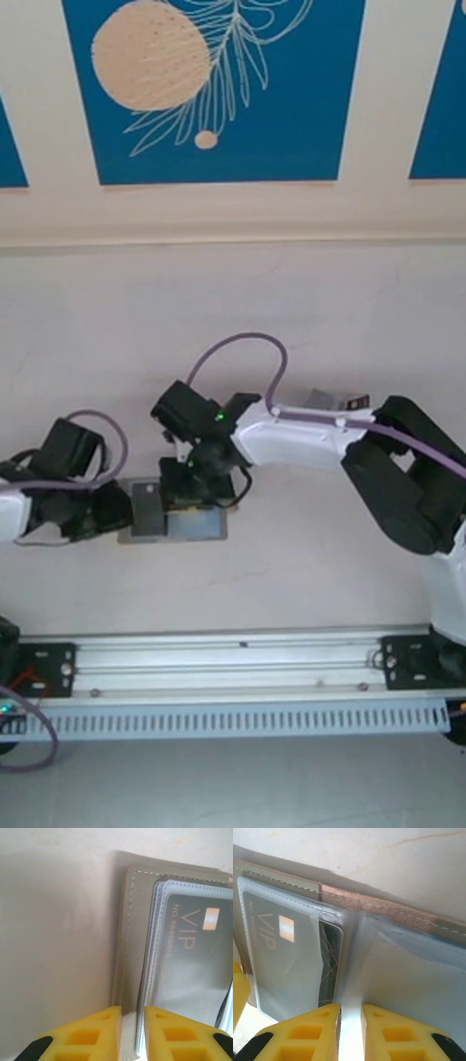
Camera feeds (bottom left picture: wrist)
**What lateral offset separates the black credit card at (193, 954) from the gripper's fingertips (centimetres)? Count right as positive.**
+3.0

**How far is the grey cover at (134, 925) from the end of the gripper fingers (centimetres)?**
4.4

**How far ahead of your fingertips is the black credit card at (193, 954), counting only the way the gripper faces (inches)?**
0.6

